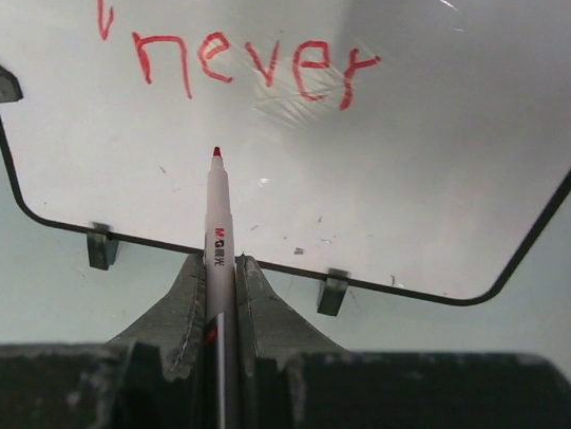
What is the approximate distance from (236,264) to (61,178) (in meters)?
0.190

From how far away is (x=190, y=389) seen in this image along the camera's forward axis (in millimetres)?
55

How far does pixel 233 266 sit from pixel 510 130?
0.146 m

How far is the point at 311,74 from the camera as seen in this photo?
0.679 ft

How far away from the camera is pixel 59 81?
0.228 meters

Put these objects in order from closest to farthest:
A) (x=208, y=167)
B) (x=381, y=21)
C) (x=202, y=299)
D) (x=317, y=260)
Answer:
1. (x=202, y=299)
2. (x=381, y=21)
3. (x=208, y=167)
4. (x=317, y=260)

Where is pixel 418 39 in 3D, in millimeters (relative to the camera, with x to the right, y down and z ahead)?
(53, -71, 191)

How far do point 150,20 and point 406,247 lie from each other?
0.577 ft

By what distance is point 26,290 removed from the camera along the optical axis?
0.980ft

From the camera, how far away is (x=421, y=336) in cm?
31.0

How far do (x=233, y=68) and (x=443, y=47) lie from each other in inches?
3.52

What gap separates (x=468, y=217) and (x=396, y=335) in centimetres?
10.6

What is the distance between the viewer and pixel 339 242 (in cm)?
26.5

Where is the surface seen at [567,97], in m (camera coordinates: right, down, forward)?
(0.112, -0.047, 0.196)

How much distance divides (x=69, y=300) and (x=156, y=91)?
168 mm

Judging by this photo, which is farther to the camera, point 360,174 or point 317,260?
point 317,260

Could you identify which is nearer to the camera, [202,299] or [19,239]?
[202,299]

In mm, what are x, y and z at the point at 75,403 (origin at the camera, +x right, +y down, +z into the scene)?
(-15, 13, 30)

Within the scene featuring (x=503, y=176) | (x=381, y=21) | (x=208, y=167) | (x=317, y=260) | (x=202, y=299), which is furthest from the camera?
(x=317, y=260)

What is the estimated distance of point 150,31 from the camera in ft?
0.673

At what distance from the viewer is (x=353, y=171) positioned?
0.235 m

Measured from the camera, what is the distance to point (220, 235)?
145 mm

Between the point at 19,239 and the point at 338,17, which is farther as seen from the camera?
the point at 19,239
